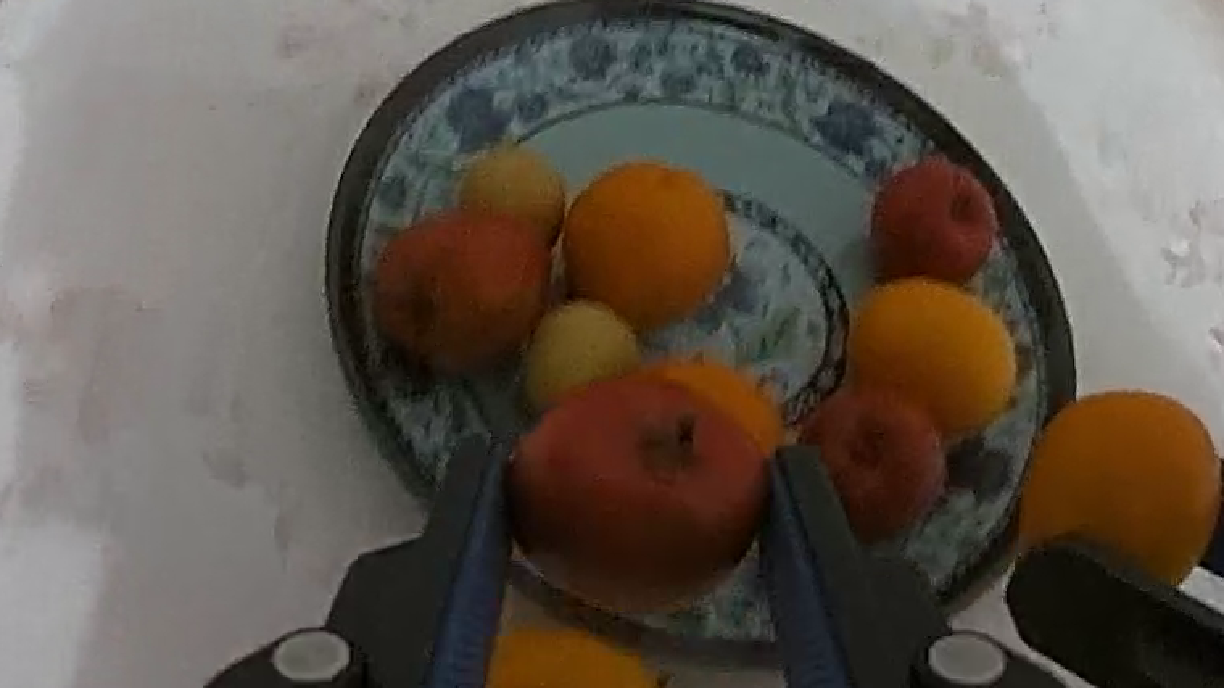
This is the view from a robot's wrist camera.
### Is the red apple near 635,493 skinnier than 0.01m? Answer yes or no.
no

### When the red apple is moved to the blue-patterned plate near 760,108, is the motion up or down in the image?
up

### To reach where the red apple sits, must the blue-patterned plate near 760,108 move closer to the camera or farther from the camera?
closer

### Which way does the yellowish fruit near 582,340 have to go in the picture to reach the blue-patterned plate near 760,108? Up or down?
up

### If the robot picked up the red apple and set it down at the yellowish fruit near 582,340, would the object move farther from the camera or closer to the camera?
farther

